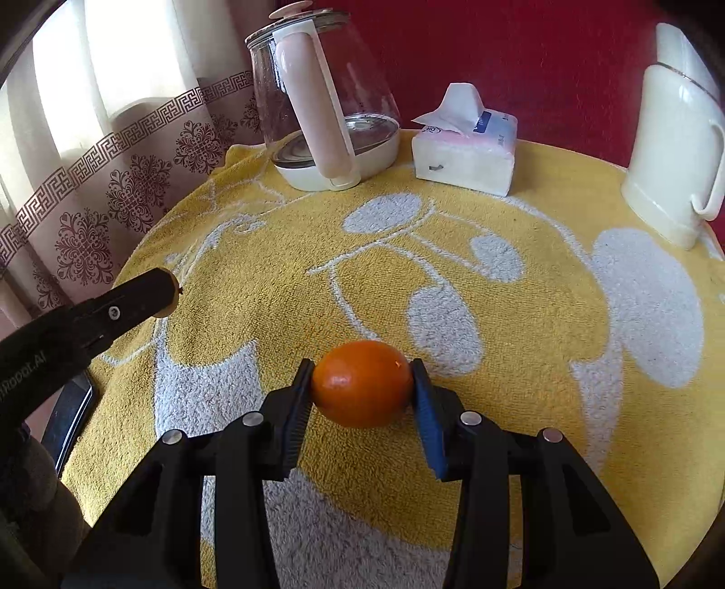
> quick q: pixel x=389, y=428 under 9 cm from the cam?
no
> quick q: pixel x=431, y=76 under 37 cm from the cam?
no
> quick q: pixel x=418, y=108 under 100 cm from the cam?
yes
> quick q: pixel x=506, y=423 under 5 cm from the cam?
no
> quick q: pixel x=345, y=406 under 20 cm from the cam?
yes
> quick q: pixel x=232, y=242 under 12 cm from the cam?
no
